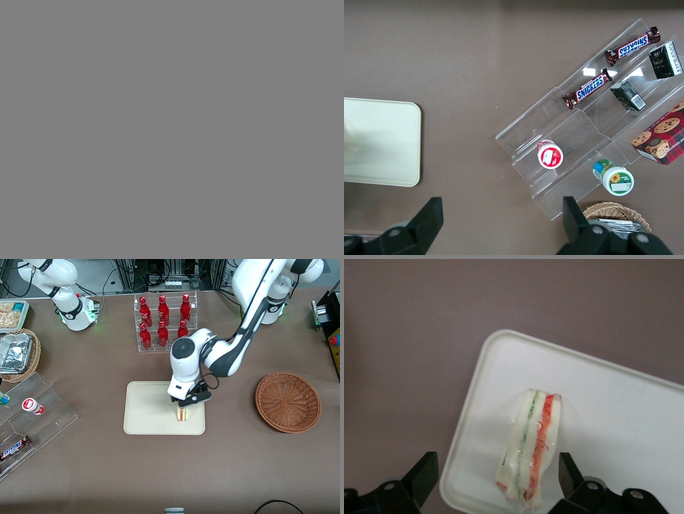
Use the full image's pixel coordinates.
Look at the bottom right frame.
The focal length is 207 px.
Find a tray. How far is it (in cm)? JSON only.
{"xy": [609, 403], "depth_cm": 29.1}
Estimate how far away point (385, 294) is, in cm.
30.5
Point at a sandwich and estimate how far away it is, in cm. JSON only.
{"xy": [535, 440], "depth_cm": 23.8}
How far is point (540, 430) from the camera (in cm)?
24.7
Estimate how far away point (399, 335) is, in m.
0.305
